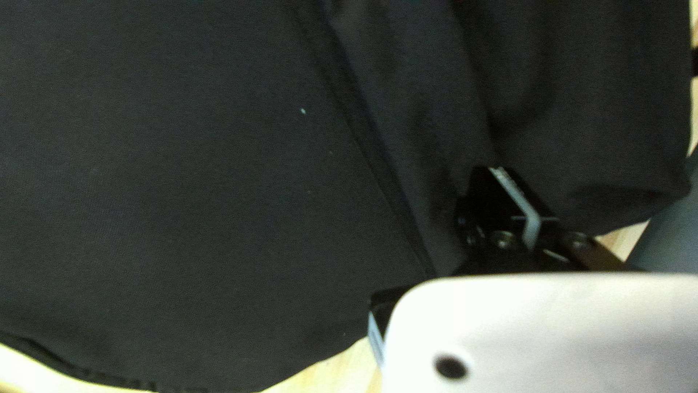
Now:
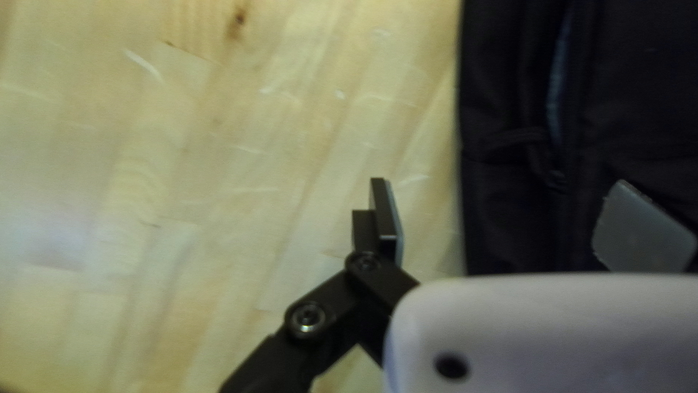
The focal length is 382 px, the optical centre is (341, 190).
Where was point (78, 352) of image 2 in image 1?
out of view
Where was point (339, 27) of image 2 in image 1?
out of view
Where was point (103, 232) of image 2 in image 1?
out of view
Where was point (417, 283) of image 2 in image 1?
on the gripper
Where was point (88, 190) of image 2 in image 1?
out of view
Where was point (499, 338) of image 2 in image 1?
on the gripper
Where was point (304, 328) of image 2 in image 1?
on the gripper
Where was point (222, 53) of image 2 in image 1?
out of view
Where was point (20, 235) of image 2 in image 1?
out of view
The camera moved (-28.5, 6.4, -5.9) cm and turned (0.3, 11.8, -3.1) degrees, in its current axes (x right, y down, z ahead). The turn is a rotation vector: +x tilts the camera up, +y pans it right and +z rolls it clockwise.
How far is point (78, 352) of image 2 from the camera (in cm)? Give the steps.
Same point in image 1: out of view, so can't triangulate
Depth: about 24.1 cm
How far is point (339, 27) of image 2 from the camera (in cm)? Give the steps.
Same point in image 1: out of view, so can't triangulate
Depth: about 22.5 cm
